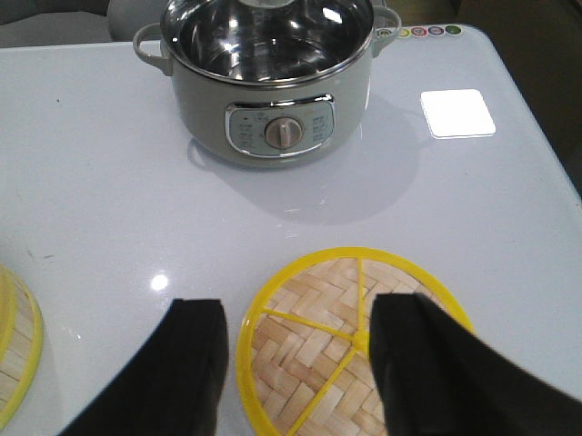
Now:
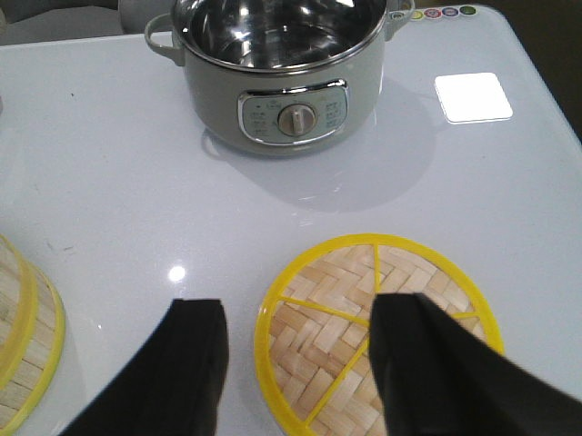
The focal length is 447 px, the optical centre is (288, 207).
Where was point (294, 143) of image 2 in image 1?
[280, 156]
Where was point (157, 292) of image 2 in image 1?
[139, 303]
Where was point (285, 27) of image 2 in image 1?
[273, 40]
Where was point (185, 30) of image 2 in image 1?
[174, 40]
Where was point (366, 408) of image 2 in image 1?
[346, 423]
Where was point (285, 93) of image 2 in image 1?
[272, 106]
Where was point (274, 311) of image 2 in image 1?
[256, 323]
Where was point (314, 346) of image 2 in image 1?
[296, 360]
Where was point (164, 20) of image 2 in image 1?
[153, 29]
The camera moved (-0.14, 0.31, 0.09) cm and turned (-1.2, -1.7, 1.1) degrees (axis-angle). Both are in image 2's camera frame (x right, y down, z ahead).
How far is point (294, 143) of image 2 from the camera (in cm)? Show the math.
Same point in image 1: (280, 156)
Lens distortion: small
Without the rotation = (280, 156) rotated by (1.2, 1.7, -1.1) degrees = (292, 147)
Disparity in y = 147 - 143 = 4 px, too small to triangulate
Depth ≈ 50.4 cm
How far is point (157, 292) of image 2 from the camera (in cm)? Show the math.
Same point in image 1: (139, 303)
Lens distortion: small
Without the rotation = (139, 303) rotated by (1.2, 1.7, -1.1) degrees = (156, 295)
Disparity in y = 295 - 292 = 3 px, too small to triangulate
Depth ≈ 46.4 cm
